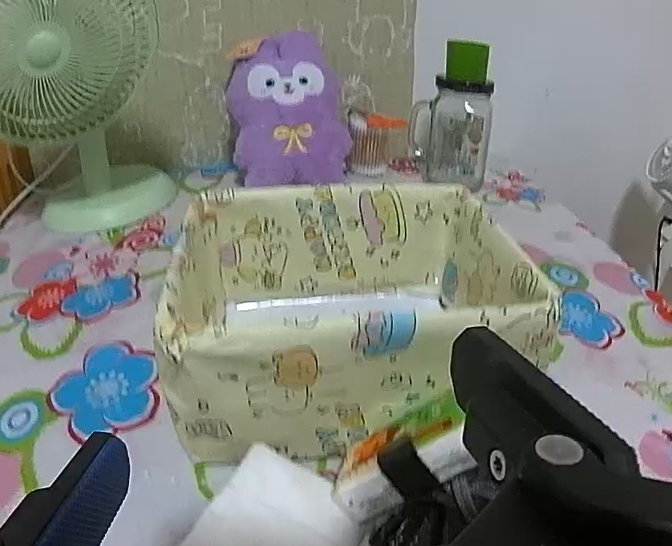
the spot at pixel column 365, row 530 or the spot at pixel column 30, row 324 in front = the spot at pixel column 365, row 530
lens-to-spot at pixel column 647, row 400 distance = 29.4 centimeters
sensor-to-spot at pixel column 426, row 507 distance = 19.2 centimeters
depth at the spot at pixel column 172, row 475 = 24.5 centimeters
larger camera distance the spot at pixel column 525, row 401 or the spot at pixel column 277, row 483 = the spot at pixel column 277, row 483
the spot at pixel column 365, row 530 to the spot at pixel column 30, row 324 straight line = 32.1 centimeters
